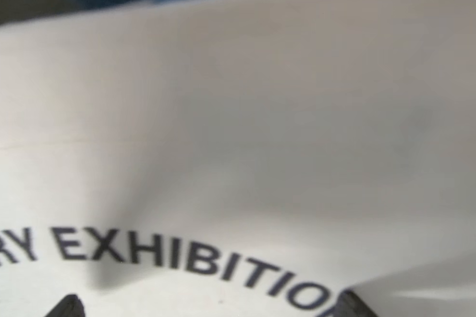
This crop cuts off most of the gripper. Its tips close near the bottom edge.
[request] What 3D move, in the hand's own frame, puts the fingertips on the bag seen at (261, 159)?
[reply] 1.2 centimetres right, 4.5 centimetres up, 0.6 centimetres forward
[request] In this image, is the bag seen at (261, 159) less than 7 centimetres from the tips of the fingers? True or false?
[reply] true
